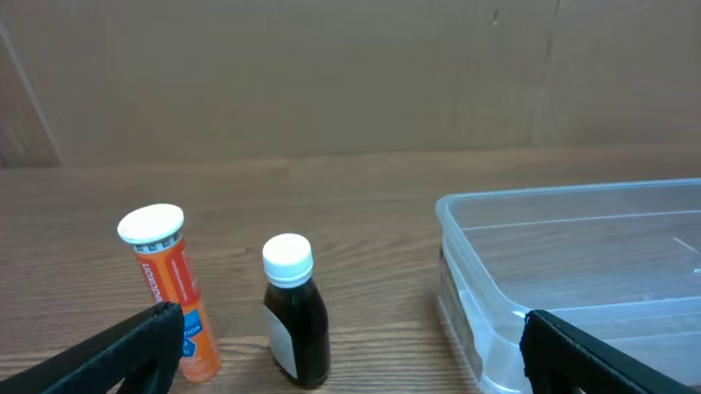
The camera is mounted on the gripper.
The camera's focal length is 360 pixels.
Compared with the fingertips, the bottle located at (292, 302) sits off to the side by 0.036 m left.
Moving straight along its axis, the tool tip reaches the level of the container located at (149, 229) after 0.096 m.
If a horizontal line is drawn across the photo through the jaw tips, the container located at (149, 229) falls above it.
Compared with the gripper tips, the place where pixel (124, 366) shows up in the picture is lower.
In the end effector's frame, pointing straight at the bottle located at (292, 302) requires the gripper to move down.
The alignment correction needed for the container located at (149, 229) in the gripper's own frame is 0.111 m left and 0.029 m down.
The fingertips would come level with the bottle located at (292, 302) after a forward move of 0.097 m.
